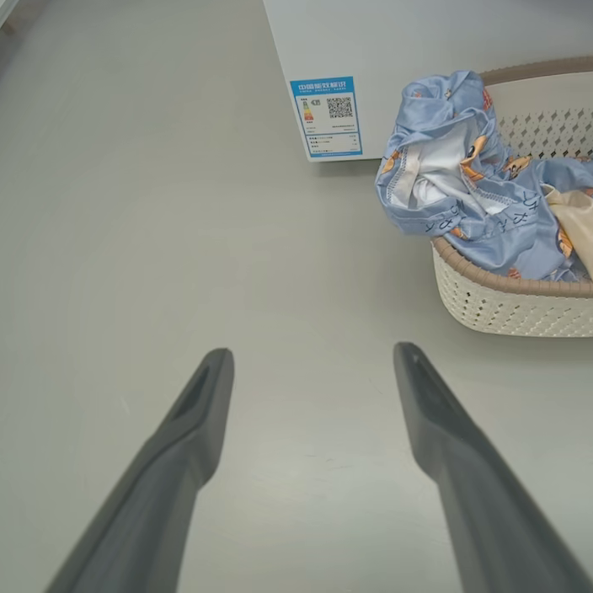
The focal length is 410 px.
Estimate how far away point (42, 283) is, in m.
0.576
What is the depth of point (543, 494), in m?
0.354
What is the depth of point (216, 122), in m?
0.648
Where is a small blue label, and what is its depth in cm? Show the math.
Position in the image: (326, 103)
Edge pixels: (300, 122), (357, 114)
Apparent size = √((357 − 300)² + (122 − 114)²) = 58 px
Physical size ≈ 6.5 cm
Depth = focal length × physical size ÷ apparent size = 410 × 6.5 ÷ 58 = 45.9 cm
